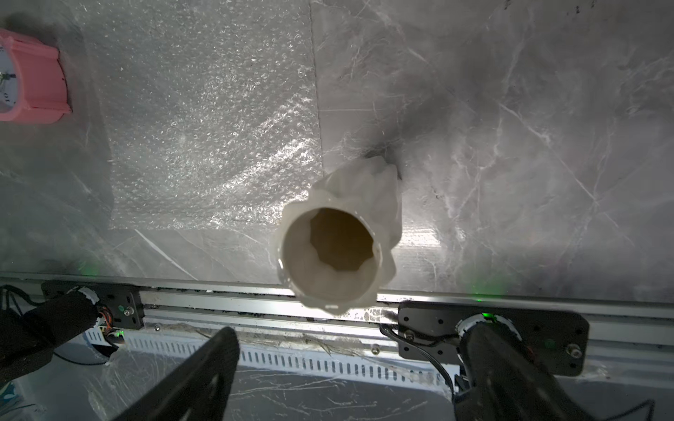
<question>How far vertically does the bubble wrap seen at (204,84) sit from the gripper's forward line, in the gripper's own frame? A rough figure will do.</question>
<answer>Up by 0.08 m.</answer>
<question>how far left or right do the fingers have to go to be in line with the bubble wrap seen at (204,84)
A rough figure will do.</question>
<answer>Left by 0.17 m.</answer>
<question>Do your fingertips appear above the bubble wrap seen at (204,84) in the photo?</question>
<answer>No.</answer>
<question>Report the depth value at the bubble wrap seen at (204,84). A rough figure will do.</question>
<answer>About 0.28 m.</answer>
